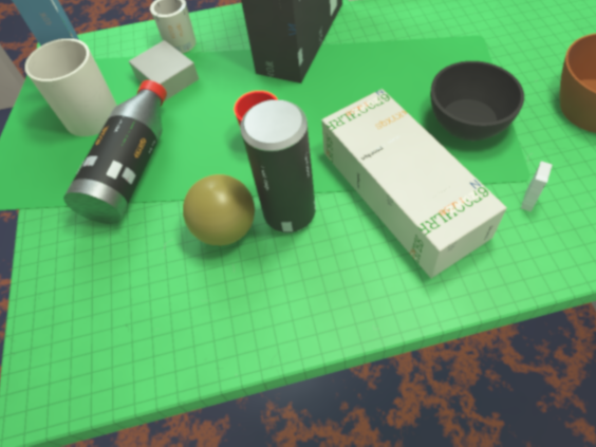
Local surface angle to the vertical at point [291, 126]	90°
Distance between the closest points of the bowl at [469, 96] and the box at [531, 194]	55 mm
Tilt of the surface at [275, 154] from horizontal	89°
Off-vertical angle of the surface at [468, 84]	25°
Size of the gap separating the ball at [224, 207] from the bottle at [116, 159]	64 mm
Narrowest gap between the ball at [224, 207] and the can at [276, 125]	5 mm
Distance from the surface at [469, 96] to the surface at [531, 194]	149 mm
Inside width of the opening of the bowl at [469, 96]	87 mm
